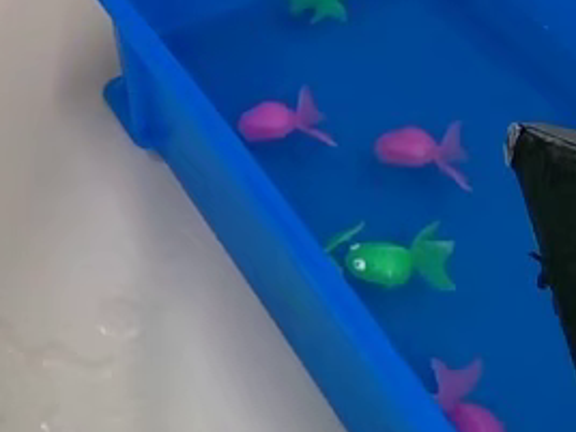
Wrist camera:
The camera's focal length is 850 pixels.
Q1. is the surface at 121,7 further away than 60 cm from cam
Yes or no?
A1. No.

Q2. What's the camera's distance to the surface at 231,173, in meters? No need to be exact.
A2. 0.28 m.

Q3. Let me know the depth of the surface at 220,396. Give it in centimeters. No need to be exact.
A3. 32 cm.

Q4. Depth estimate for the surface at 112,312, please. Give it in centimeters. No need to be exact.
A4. 34 cm.

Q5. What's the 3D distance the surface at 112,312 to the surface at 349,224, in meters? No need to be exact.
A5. 0.10 m.

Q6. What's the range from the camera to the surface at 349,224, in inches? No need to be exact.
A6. 14 in.

